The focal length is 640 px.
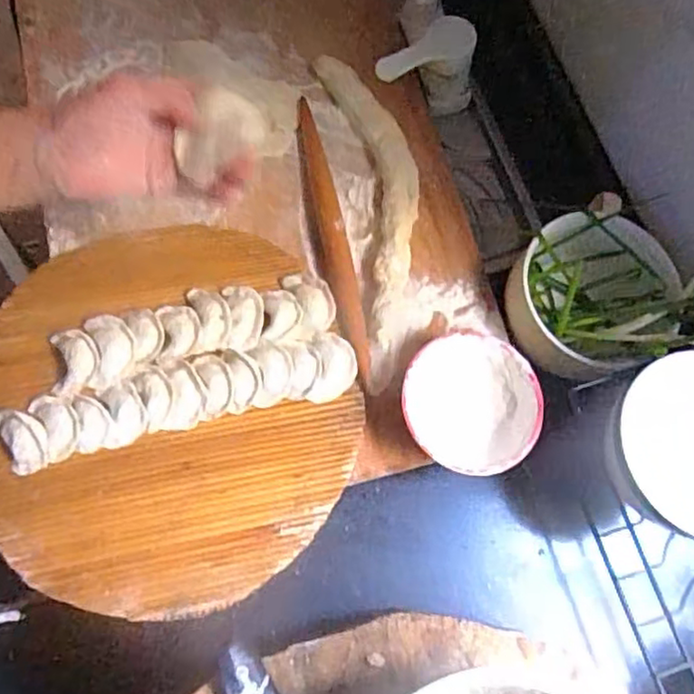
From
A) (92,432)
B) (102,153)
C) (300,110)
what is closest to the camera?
(102,153)

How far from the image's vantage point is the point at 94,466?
529 millimetres

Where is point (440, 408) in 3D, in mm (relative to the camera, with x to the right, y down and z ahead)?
(76, 46, 524)

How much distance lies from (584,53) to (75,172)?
48.2cm

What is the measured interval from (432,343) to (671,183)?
34.5 centimetres

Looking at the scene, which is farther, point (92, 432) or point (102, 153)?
point (92, 432)

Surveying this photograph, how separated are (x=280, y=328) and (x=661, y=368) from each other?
30.7cm

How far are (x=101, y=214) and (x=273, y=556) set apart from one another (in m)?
0.337

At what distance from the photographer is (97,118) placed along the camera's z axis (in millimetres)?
380

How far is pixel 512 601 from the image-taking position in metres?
0.592

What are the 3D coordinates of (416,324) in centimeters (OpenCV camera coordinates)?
(6.4, -2.4, 59.5)

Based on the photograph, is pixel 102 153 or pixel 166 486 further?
pixel 166 486

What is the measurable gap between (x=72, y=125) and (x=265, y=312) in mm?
230

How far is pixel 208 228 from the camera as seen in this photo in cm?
59.5

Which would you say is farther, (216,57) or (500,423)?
(216,57)

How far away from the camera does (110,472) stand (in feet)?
1.735

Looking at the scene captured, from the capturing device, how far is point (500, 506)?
597mm

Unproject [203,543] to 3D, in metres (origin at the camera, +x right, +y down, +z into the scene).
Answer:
(-0.114, 0.152, 0.520)

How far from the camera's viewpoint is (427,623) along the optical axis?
48.9cm

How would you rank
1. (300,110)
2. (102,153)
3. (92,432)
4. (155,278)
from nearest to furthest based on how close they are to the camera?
1. (102,153)
2. (92,432)
3. (155,278)
4. (300,110)

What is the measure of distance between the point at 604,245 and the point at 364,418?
0.284 m

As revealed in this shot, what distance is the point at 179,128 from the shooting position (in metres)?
0.410

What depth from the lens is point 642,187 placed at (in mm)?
684
